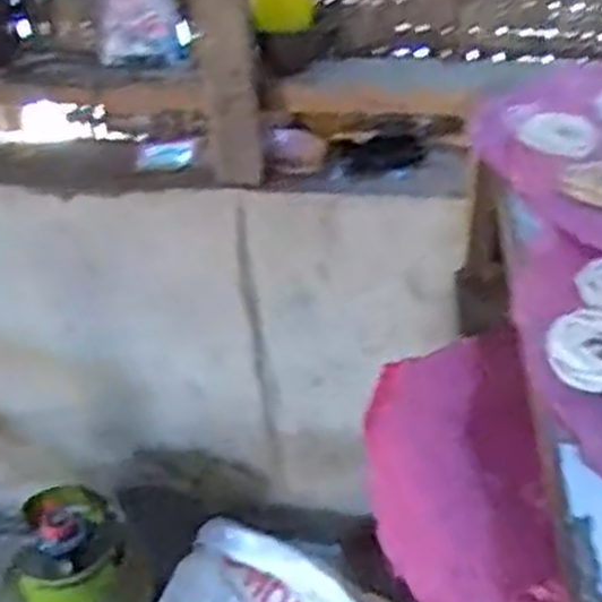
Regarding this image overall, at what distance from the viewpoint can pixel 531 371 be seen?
59.0 cm

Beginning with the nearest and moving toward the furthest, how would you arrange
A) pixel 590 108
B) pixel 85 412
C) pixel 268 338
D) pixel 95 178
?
pixel 590 108 → pixel 95 178 → pixel 268 338 → pixel 85 412

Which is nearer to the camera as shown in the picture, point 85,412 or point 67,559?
point 67,559

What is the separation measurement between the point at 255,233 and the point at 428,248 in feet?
0.783

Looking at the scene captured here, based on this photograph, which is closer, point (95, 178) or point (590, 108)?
point (590, 108)

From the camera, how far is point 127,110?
120.5 centimetres

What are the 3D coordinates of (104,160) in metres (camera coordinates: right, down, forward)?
(-0.271, -0.193, 1.242)

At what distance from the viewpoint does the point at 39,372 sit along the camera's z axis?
1.429 m

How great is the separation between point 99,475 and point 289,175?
74.3 centimetres

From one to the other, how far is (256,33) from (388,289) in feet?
1.294

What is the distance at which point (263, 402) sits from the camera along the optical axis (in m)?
1.421

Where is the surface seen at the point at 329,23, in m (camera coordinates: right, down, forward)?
(0.037, -0.352, 1.150)

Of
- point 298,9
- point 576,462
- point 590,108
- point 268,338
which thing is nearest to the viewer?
point 576,462

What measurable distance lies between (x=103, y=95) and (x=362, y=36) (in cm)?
34.6

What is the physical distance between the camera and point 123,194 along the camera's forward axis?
1.182 m

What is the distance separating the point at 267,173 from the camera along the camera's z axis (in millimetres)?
1162

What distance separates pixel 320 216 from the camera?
3.896ft

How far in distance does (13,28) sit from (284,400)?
2.160 ft

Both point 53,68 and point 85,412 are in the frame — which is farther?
point 85,412

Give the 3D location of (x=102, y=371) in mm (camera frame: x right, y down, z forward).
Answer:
(-318, 114, 1414)

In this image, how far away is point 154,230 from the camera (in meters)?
1.223

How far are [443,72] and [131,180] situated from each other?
0.434m

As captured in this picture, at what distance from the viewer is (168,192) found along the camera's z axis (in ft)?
3.872
